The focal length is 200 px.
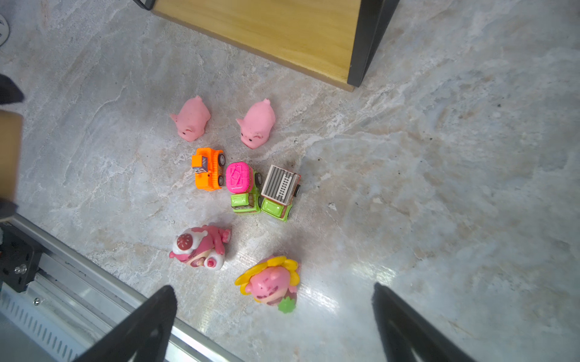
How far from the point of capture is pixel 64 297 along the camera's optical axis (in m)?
0.289

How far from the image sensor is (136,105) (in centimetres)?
27.8

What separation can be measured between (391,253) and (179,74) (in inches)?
12.35

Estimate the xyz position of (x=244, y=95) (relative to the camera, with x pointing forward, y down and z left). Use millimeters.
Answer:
(240, -94, 36)

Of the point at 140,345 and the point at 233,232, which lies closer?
the point at 140,345

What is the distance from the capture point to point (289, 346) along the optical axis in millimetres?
211

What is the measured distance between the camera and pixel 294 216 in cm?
21.8

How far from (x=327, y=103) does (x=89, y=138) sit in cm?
33.5

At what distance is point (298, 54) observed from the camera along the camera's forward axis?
21.6 centimetres

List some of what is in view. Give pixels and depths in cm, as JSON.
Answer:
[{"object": "flower-hatted figurine", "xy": [269, 285], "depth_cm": 16.5}]

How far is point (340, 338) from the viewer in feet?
0.656

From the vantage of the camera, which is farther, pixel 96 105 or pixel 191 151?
pixel 96 105

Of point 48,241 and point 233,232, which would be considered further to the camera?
point 48,241

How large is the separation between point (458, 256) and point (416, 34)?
200 mm

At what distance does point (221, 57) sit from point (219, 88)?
37 mm

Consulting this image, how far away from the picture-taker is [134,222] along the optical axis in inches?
10.55

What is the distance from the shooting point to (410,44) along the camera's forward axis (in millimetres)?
200

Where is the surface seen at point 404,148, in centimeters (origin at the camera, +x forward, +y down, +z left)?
(19.6, -2.9, -12.5)
